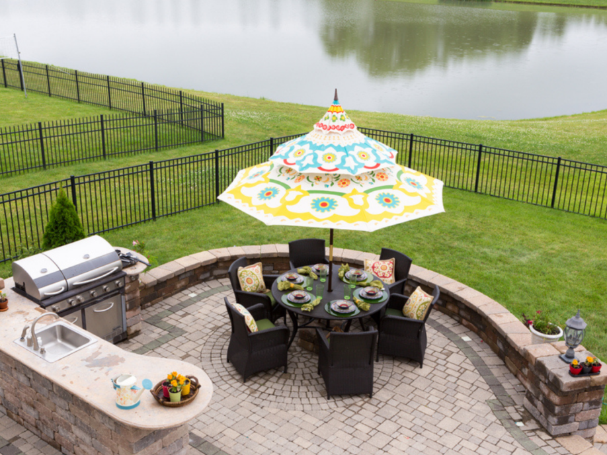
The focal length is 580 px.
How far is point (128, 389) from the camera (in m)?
5.719
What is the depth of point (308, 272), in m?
9.727
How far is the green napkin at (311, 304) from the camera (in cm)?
851.6
